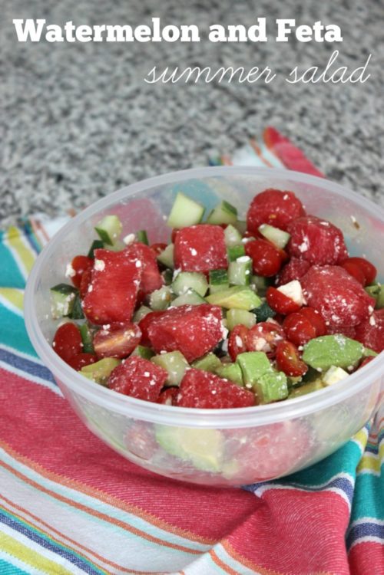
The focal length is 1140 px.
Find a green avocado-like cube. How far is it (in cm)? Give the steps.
Position in the image: (253, 366)
Edges: (246, 386), (259, 351)
Span in the image = sqrt((259 - 246)^2 + (386 - 351)^2) = 37 px
Actual span ≈ 1.9 cm
Distance = focal length * actual span / span in the image = 1140 * 1.9 / 37 = 58.5 cm
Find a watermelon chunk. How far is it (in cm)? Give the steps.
Position in the image: (211, 392)
Edges: (180, 387), (254, 399)
Span in the image = sqrt((254 - 180)^2 + (399 - 387)^2) = 75 px
Actual span ≈ 3.8 cm
Distance = focal length * actual span / span in the image = 1140 * 3.8 / 75 = 57.8 cm
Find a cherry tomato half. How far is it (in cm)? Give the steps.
Position in the image: (117, 340)
Edges: (94, 347), (140, 333)
Span in the image = sqrt((140 - 94)^2 + (347 - 333)^2) = 48 px
Actual span ≈ 2.7 cm
Distance = focal length * actual span / span in the image = 1140 * 2.7 / 48 = 64.1 cm
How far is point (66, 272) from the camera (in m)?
0.687
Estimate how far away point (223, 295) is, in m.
0.637
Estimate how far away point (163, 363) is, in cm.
60.1
